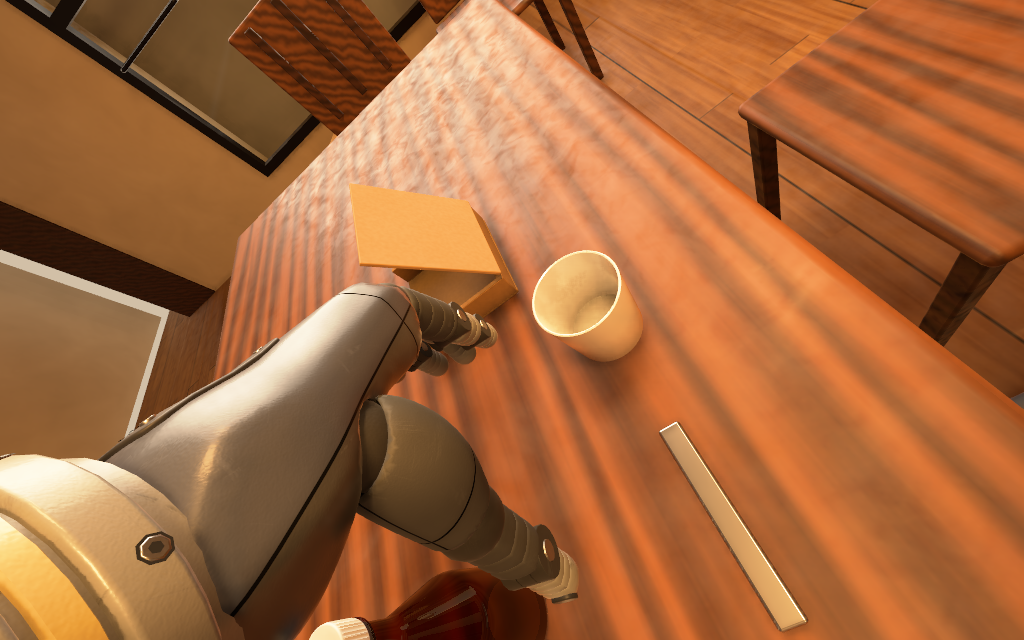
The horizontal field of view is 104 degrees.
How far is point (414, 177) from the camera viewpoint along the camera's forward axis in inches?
27.37

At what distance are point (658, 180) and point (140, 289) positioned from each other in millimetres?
4169

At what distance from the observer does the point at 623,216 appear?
41.6cm

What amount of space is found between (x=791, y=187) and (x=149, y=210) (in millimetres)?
3756

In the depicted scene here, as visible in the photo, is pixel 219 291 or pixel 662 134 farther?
pixel 219 291

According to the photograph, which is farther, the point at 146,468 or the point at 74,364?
the point at 74,364

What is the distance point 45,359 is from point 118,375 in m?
0.440

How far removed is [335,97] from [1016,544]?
1.962 meters

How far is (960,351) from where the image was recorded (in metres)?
0.799

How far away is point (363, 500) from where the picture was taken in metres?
0.091

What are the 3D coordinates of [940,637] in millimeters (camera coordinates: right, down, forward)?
(215, 159, 201)

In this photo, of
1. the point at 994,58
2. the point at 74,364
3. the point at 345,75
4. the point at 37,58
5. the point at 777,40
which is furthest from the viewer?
the point at 74,364

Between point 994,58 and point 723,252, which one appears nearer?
point 723,252

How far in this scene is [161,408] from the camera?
118.40 inches

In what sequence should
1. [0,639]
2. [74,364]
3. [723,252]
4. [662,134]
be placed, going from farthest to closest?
[74,364]
[662,134]
[723,252]
[0,639]

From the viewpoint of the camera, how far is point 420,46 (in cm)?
262.5

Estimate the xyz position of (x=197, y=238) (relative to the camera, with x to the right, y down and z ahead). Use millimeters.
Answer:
(-2402, -623, 3062)

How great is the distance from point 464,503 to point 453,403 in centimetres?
34.0

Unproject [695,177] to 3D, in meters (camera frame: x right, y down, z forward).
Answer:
(0.177, -0.138, 0.387)

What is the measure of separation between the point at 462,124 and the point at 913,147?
674mm

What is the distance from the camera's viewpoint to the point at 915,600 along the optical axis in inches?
8.27

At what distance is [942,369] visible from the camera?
24.0cm

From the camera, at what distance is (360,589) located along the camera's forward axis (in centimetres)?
40.4
